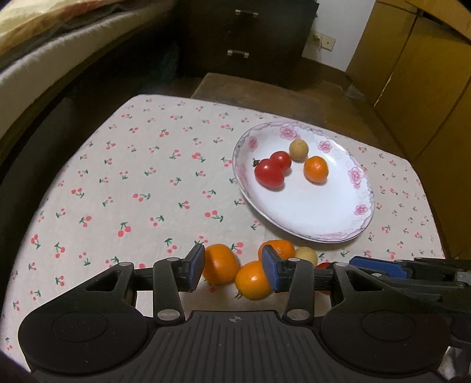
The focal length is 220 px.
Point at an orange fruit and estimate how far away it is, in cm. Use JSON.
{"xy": [221, 265], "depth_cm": 17.6}
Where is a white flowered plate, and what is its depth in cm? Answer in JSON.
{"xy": [331, 211], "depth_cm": 25.6}
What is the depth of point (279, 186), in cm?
25.5
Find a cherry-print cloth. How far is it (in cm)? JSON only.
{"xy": [151, 188], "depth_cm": 23.6}
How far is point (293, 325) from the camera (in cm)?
5.8
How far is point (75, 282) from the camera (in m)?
0.158
